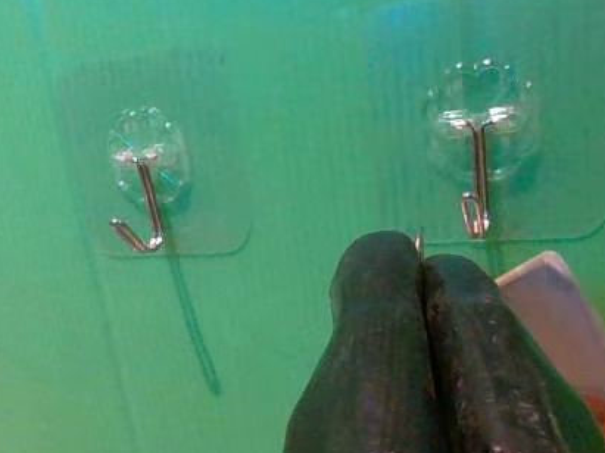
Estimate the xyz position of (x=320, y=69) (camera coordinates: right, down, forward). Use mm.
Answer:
(5, -45, 172)

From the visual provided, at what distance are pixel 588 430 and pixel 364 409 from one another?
25 mm

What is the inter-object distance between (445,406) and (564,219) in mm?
107

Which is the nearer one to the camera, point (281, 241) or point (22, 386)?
point (281, 241)

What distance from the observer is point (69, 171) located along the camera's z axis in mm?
218

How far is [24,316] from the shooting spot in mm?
246

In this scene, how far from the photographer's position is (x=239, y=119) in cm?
18.7

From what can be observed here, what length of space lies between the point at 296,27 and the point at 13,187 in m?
0.126

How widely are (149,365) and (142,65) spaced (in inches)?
4.24

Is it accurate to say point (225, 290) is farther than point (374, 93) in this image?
Yes

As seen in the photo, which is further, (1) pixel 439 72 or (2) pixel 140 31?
(2) pixel 140 31

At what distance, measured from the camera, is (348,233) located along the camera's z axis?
0.181 m

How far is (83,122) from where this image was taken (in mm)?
210

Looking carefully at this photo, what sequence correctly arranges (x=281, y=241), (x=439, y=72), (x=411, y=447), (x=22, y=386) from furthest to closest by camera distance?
1. (x=22, y=386)
2. (x=281, y=241)
3. (x=439, y=72)
4. (x=411, y=447)

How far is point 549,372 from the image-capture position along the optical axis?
0.065 m

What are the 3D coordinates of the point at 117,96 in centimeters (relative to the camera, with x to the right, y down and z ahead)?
(-6.0, -4.2, 20.2)

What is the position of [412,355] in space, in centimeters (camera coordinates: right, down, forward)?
(1.3, 1.5, 6.6)

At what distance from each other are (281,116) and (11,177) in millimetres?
112

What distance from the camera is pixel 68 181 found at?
219 mm

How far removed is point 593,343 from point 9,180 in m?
0.207

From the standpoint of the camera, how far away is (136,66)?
19.7 cm

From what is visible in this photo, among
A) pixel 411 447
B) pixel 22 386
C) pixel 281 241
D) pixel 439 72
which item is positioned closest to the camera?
pixel 411 447

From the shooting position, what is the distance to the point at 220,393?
218 millimetres
